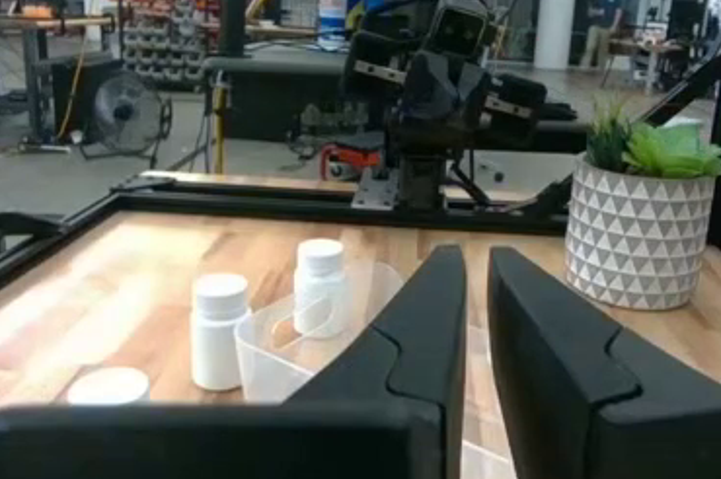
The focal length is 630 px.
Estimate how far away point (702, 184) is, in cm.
58.2
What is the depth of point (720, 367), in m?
0.512
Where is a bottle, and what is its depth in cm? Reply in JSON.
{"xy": [223, 310], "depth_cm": 42.7}
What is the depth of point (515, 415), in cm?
8.4
